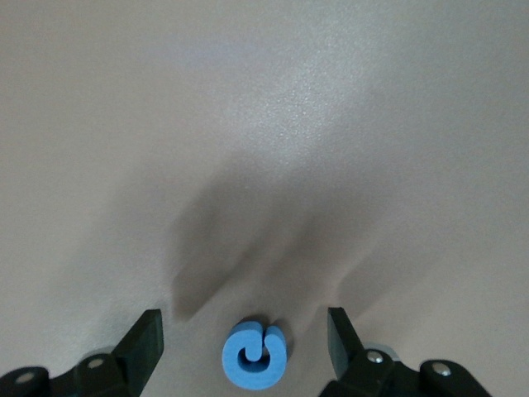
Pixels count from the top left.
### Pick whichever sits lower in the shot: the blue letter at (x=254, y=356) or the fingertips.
the blue letter at (x=254, y=356)

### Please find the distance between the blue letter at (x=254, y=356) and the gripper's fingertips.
19 mm

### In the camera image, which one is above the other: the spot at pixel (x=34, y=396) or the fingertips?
the fingertips

